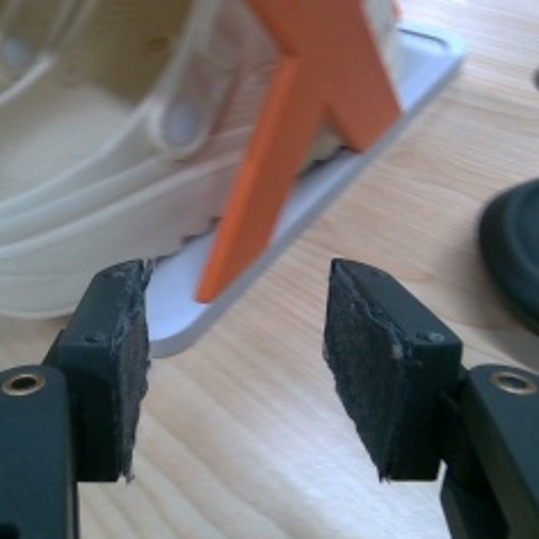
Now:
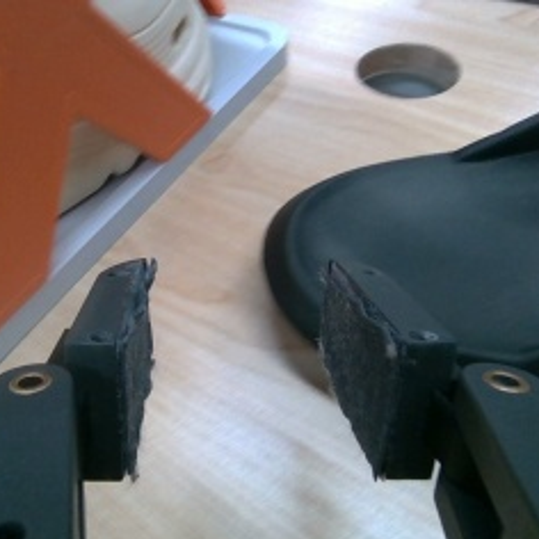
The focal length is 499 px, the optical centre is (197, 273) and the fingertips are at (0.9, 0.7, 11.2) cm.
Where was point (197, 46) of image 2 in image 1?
[395, 49]
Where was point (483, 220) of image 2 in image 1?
out of view
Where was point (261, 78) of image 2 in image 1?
[440, 83]
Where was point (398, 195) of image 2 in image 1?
out of view
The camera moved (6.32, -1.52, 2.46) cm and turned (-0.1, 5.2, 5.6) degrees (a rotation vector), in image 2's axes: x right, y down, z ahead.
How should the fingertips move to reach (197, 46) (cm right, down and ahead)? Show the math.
Match in image 1: (395, 49)
Lens distortion: small
With the camera's turn undone = (395, 49) rotated by (0.1, -5.2, -5.6) degrees = (323, 39)
Disparity in x = 323 − 197 = 126 px
Pixels from centre = 323 − 197 = 126 px
Depth = (focal length × move right − pixels from centre × move ahead) ÷ disparity = (499 × 6.32 − 126 × 2.46) ÷ 126 = (3153.68 − 309.96) ÷ 126 = 2843.72 ÷ 126 = 22.6 cm
Right of the camera = (x − centre x) × depth ÷ focal length = (197 − 197) × 22.6 ÷ 499 = 0.0 cm
Down from the camera = (y − centre y) × depth ÷ focal length = (46 − 273) × 22.6 ÷ 499 = -10.3 cm
Offset = (right, down, depth) − fingertips = (0.0, -10.3, 22.6) − (0.9, 0.7, 11.2) = (-0.9, -11.0, 11.4) cm
Between the fingers? no
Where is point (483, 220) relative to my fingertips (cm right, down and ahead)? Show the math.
Match in image 1: out of view, so can't triangulate
Depth ≈ 15.6 cm
Right of the camera = (x − centre x) × depth ÷ focal length = (483 − 197) × 15.6 ÷ 499 = 8.9 cm
Down from the camera = (y − centre y) × depth ÷ focal length = (220 − 273) × 15.6 ÷ 499 = -1.7 cm
Offset = (right, down, depth) − fingertips = (8.9, -1.7, 15.6) − (0.9, 0.7, 11.2) = (8.0, -2.4, 4.4) cm
Between the fingers? no
